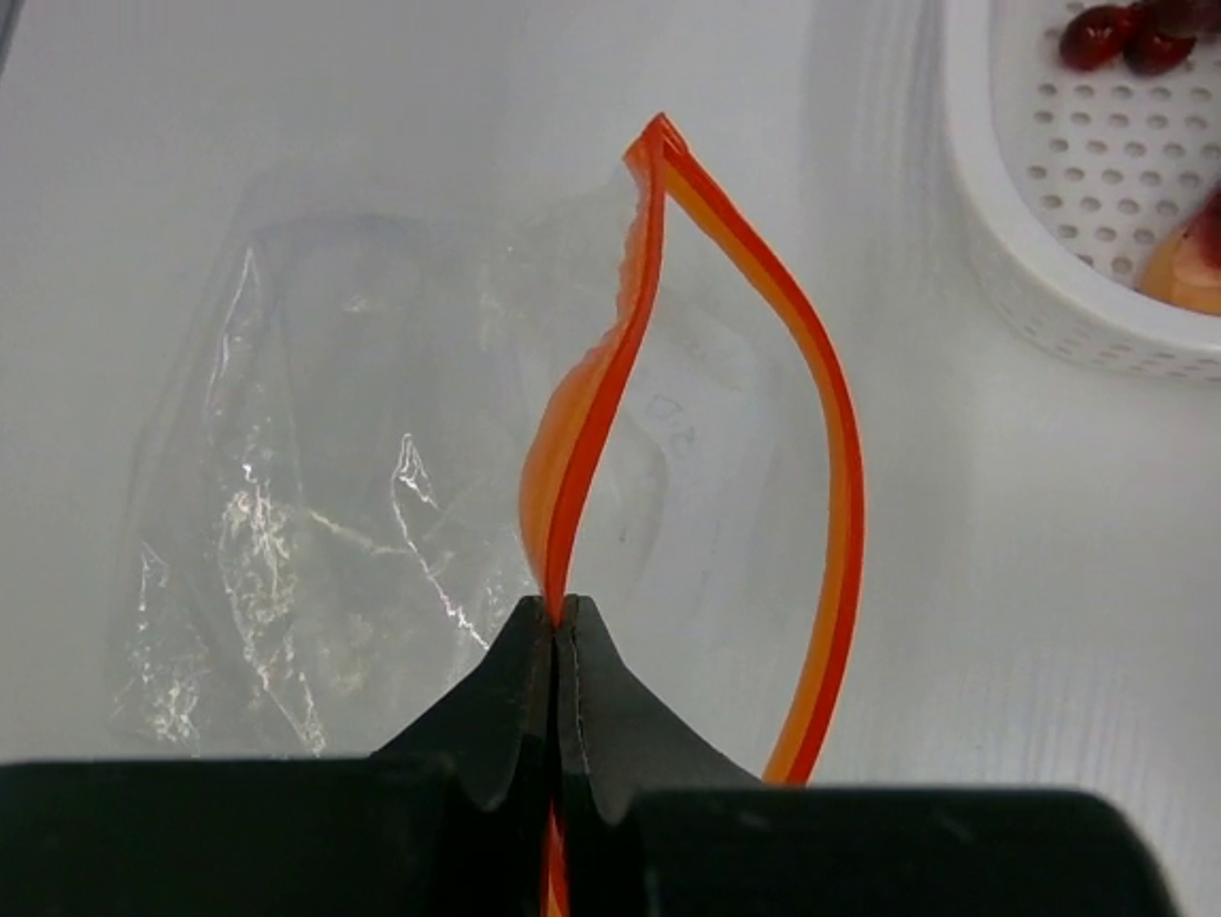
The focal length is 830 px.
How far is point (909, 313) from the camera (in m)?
0.29
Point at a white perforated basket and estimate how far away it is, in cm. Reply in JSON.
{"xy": [1081, 169], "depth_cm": 28.4}
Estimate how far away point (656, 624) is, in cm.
29.7
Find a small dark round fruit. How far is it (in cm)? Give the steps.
Position in the image: (1151, 52)
Edges: (1127, 40), (1181, 61)
Size in the image = √((1181 − 1127)² + (61 − 40)²) = 58 px
True size ≈ 1.8 cm
Depth = focal length × true size / size in the image = 830 × 1.8 / 58 = 25.8 cm
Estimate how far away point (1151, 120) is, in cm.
28.2
